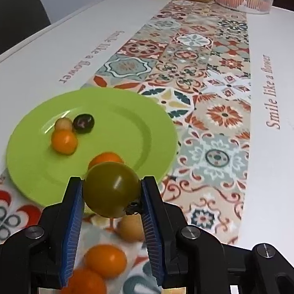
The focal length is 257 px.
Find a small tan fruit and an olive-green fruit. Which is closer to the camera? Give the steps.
Small tan fruit: pixel (130, 228), depth ≈ 22.1 cm
Olive-green fruit: pixel (111, 189), depth ≈ 10.6 cm
Comparison: 10.6 < 22.1
Closer to the camera: olive-green fruit
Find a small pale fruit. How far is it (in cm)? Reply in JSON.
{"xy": [63, 125], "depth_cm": 33.3}
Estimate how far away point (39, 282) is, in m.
0.064
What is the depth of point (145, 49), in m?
0.559
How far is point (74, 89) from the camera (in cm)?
45.2
